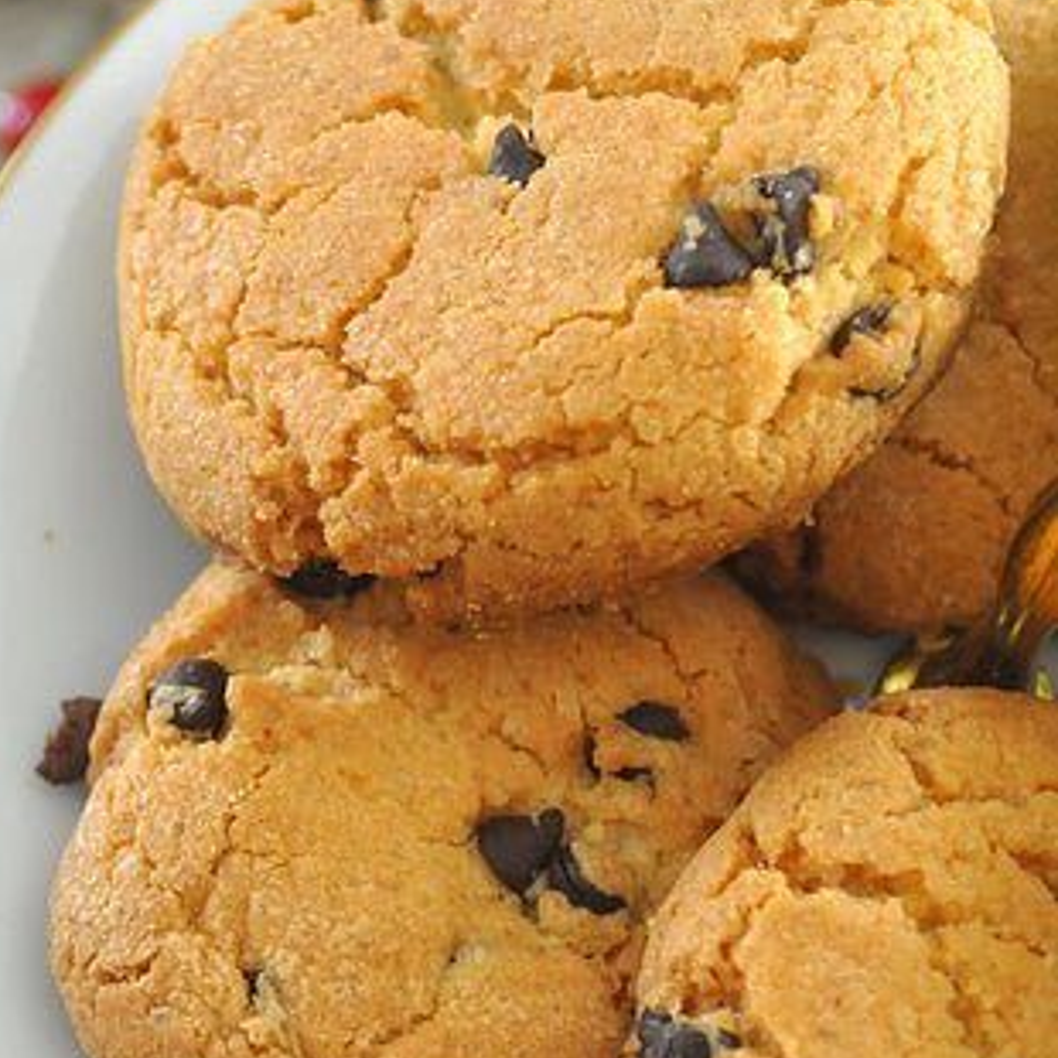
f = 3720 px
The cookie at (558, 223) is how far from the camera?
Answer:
That's 27.8 centimetres.
